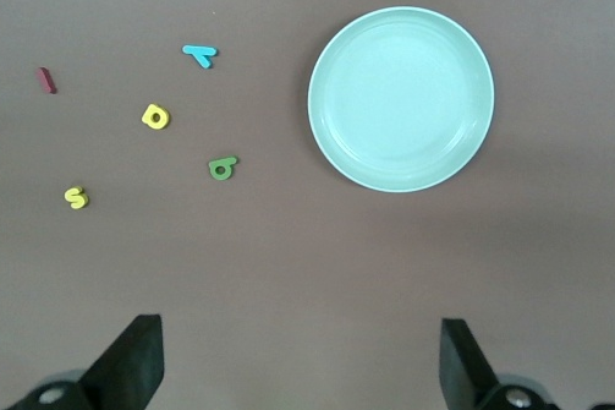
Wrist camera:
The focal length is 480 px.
the mint-green plate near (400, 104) offset from fingertips (centimetres) = 8.5 to the right; 7.4 up; 37.3 forward
